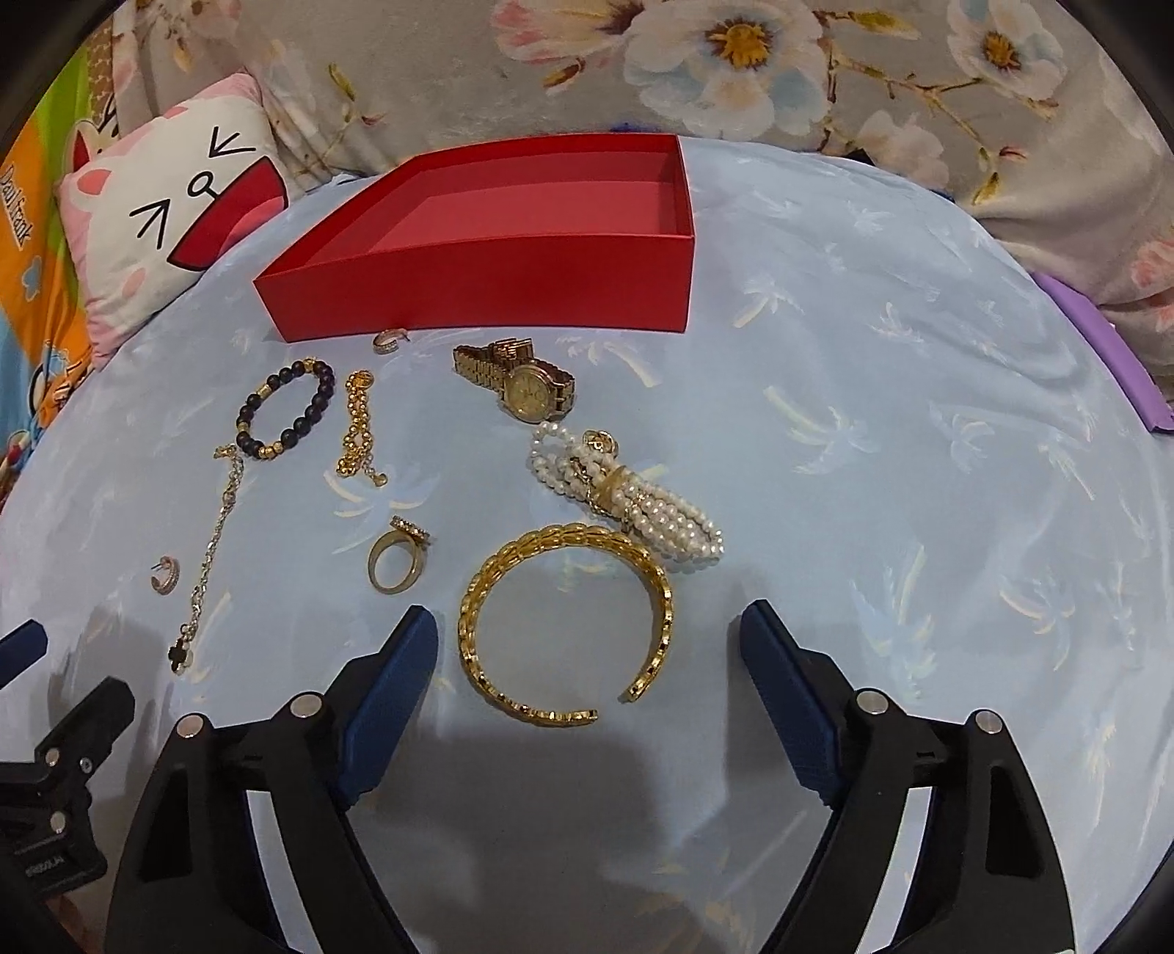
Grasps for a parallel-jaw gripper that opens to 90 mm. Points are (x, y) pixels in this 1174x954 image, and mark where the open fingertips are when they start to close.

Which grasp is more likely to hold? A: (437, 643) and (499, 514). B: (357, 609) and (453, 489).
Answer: B

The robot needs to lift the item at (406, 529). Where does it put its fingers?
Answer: [[339, 572], [495, 503]]

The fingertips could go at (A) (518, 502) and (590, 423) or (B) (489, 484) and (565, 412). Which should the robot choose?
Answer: A

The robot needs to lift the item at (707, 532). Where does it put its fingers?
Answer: [[584, 539], [652, 458]]

